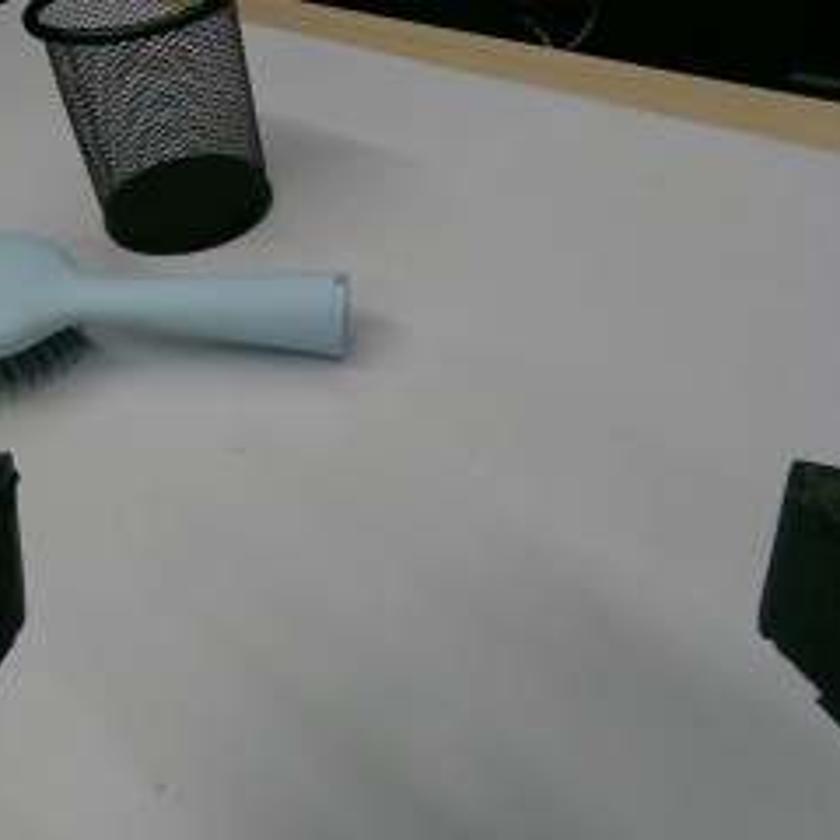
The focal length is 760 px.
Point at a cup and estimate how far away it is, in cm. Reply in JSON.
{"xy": [148, 54], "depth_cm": 28.2}
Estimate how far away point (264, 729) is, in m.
0.19
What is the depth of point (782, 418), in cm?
23.8
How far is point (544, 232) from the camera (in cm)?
32.0
